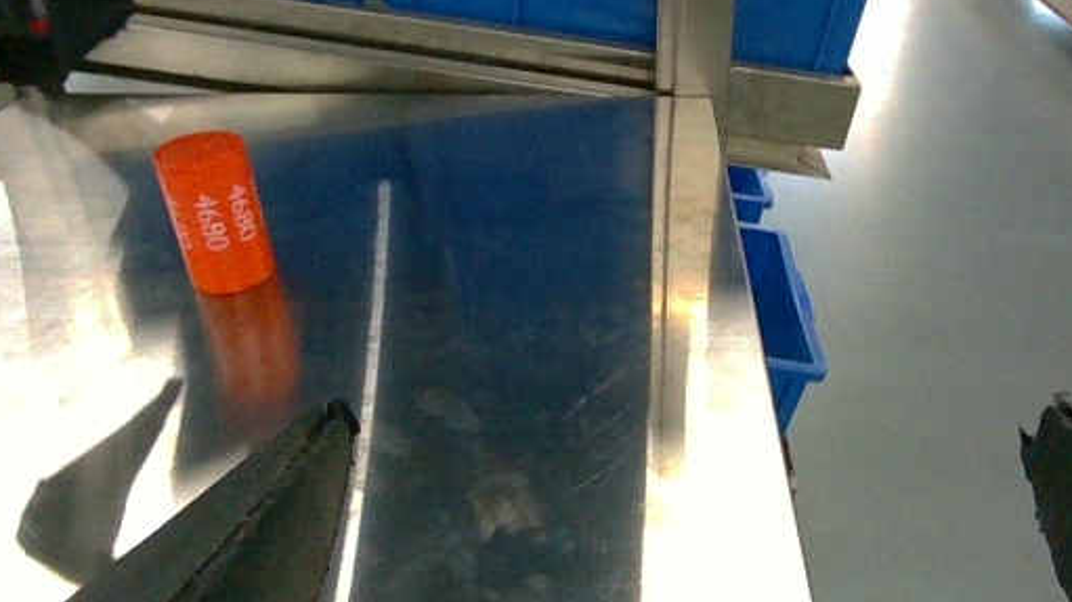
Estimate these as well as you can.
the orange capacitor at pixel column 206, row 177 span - 0.091 metres
